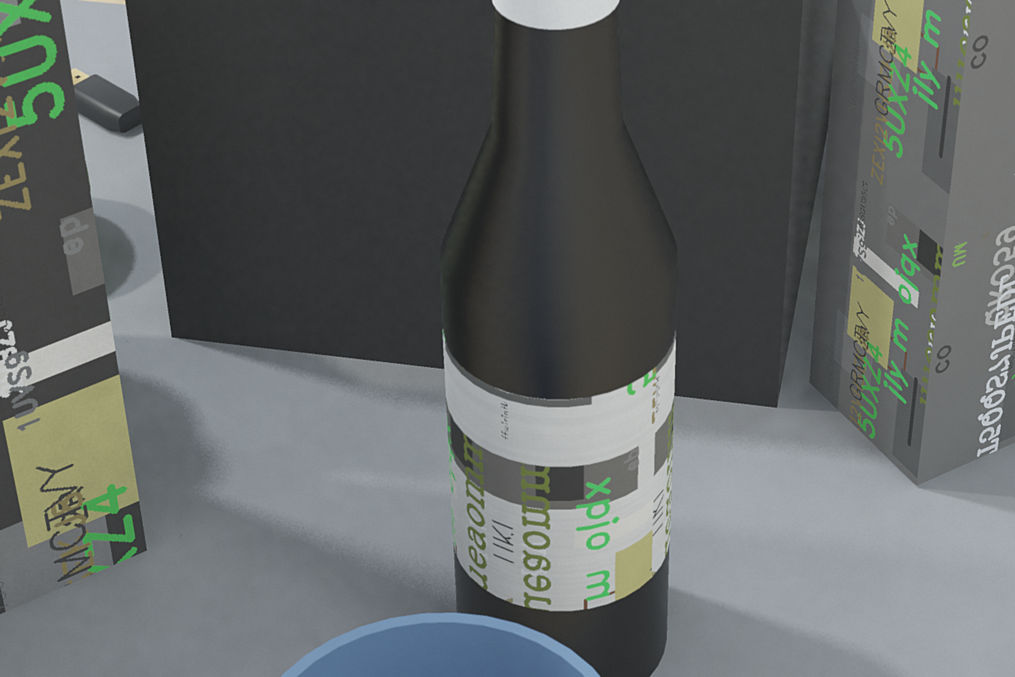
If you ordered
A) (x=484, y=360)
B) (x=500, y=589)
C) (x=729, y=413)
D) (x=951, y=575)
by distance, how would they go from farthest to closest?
1. (x=729, y=413)
2. (x=951, y=575)
3. (x=500, y=589)
4. (x=484, y=360)

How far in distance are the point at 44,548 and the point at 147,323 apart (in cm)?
12.7

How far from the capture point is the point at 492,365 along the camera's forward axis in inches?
24.52

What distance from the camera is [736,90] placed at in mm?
720

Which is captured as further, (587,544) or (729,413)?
(729,413)

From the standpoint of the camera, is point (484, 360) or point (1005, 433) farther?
point (1005, 433)

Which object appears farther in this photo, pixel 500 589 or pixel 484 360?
pixel 500 589

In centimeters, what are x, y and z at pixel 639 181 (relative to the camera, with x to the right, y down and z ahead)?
(3.2, -3.8, 61.0)

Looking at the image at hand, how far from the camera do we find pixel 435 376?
2.650 feet

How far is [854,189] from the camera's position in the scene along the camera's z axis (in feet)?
2.415

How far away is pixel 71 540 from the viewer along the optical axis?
72.8 cm

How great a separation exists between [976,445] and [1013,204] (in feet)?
0.299

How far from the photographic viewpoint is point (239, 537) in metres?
0.752

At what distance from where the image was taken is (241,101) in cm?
75.8

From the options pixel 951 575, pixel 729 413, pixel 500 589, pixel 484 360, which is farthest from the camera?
pixel 729 413

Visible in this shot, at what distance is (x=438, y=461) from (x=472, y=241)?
176 millimetres

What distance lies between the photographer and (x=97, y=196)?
0.887 metres

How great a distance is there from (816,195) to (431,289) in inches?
6.41

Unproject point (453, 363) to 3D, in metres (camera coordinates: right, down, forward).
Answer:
(-0.014, 0.006, 0.638)

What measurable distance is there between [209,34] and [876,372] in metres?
0.225

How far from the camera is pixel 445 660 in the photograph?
0.584 m

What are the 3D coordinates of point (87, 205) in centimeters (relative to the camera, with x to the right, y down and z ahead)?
(-11.1, -3.5, 66.5)

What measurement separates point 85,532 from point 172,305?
111 millimetres
